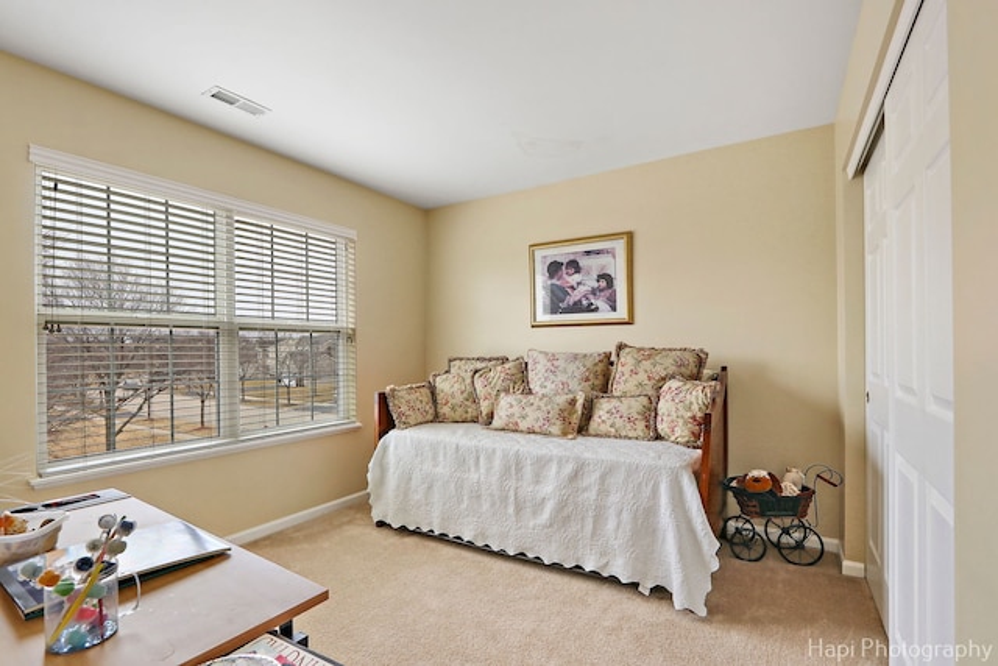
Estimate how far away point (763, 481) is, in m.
2.635
